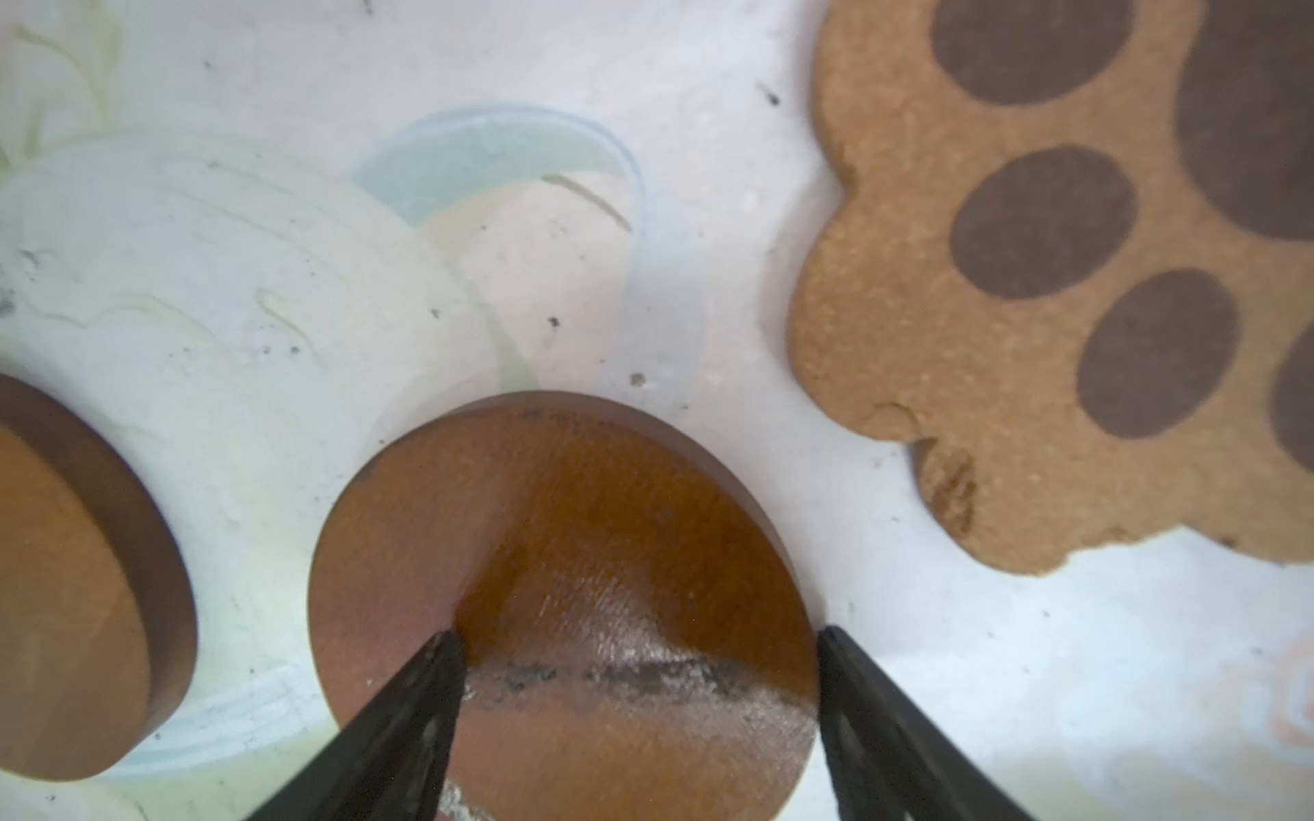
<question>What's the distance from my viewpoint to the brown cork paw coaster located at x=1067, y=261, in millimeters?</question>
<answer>70</answer>
